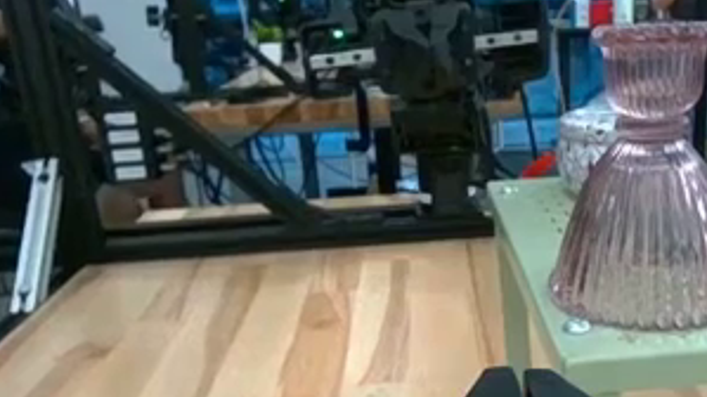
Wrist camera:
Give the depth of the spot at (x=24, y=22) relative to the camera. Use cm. 73.8cm
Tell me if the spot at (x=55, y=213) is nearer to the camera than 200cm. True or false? true
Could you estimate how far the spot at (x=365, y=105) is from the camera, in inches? 70.4in
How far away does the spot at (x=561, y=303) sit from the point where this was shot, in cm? 25.3cm
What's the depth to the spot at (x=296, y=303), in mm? 642mm
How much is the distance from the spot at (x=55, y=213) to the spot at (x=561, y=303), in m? 0.610m
